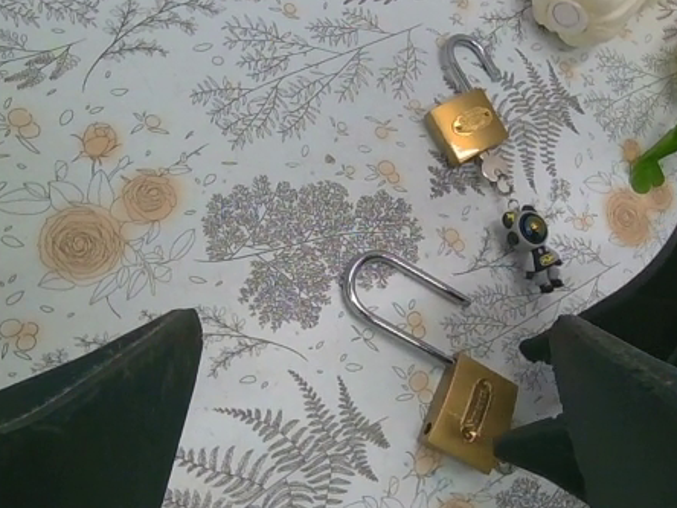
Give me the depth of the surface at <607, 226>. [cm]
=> 42.3 centimetres
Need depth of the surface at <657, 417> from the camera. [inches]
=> 3.5 inches
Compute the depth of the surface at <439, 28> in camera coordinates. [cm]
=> 41.4 centimetres
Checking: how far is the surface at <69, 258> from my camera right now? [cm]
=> 30.6 centimetres
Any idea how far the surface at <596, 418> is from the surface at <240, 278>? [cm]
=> 24.0 centimetres
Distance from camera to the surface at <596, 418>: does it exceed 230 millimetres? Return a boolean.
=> false
